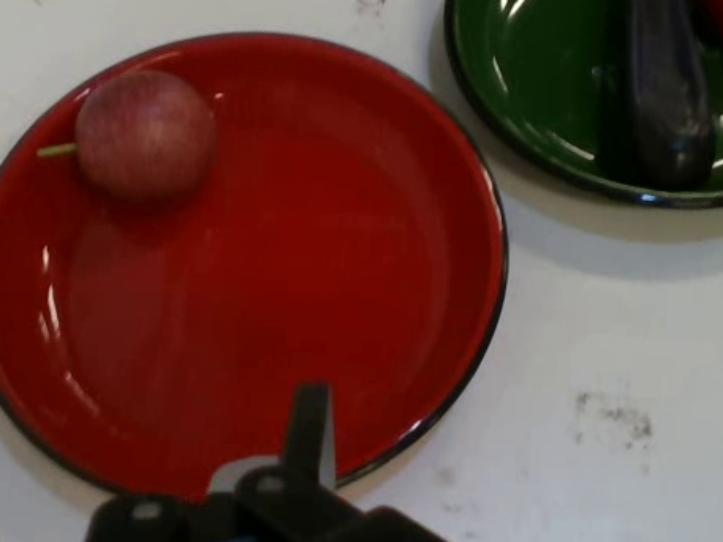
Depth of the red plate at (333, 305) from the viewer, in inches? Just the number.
18.1

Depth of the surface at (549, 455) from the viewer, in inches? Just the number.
16.8

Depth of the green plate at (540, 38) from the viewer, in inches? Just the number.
21.0

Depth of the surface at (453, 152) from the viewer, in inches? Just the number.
18.4

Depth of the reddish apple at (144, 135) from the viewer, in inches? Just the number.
17.6

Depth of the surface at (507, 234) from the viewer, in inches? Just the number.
17.3

